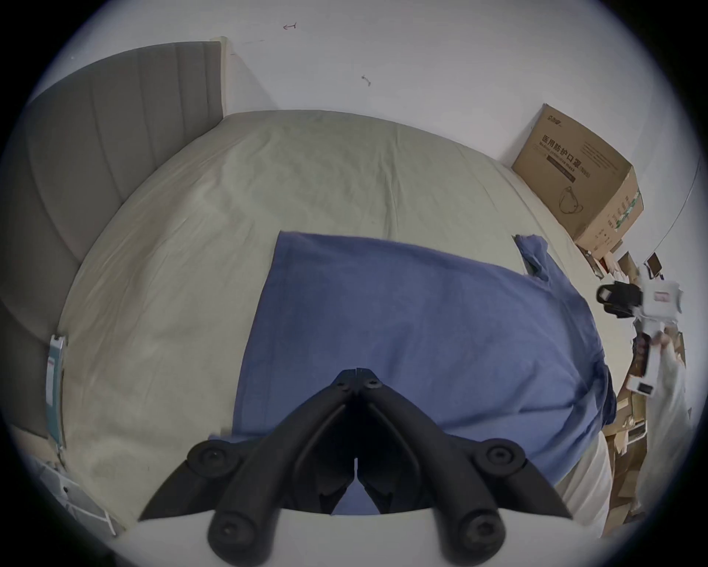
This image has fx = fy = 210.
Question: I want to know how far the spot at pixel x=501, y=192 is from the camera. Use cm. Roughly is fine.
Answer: Roughly 53 cm.

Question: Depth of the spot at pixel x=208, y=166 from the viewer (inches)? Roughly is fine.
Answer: It's 12 in away.

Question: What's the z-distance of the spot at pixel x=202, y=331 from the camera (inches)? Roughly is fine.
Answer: Estimated at 6 in.

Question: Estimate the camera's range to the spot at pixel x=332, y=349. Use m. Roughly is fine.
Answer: I'd say 0.18 m.

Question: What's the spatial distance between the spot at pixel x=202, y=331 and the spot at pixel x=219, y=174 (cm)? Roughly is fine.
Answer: Around 30 cm, point to point.

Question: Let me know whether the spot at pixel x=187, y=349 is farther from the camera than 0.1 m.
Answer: yes

